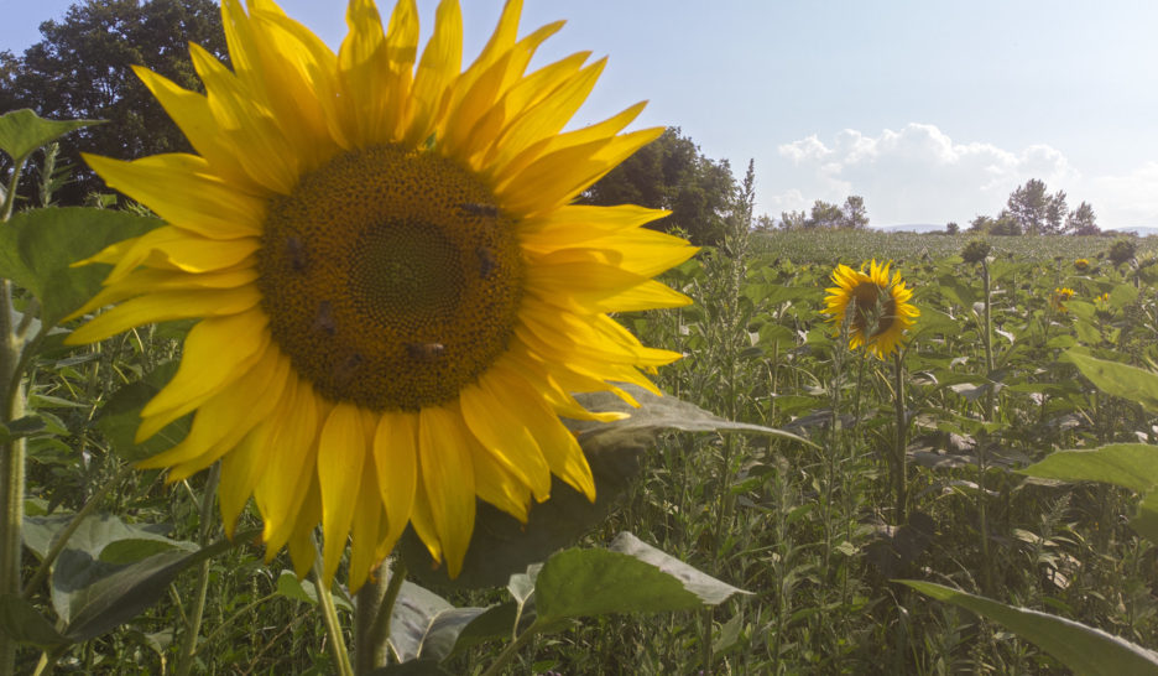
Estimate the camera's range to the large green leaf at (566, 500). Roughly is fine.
about 44cm
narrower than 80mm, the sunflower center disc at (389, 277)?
no
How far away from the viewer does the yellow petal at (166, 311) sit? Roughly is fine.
about 40cm
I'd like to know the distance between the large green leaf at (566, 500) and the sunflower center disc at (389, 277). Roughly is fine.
about 15cm
